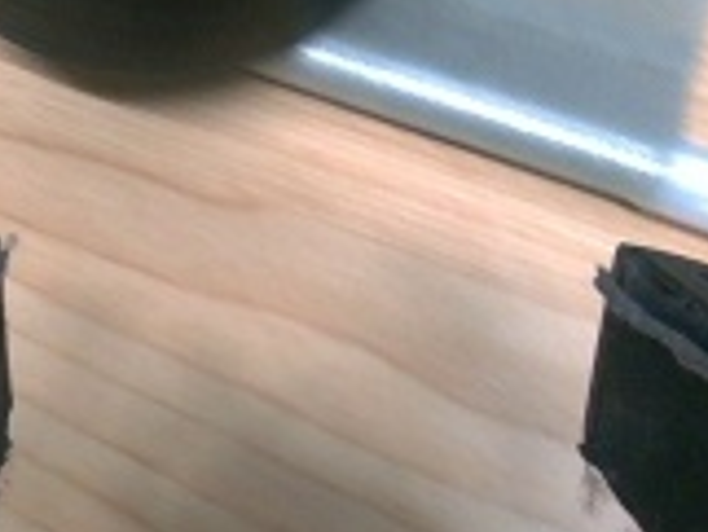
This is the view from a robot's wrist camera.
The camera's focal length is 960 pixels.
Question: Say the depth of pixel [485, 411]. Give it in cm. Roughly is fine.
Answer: I'd say 14 centimeters.

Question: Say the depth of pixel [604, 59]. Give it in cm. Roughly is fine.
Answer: I'd say 17 centimeters.

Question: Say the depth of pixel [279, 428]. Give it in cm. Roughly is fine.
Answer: I'd say 13 centimeters.

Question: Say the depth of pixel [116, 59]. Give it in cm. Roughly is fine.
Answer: I'd say 14 centimeters.

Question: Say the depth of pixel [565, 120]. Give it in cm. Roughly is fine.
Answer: I'd say 16 centimeters.

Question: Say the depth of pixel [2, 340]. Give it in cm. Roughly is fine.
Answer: I'd say 9 centimeters.

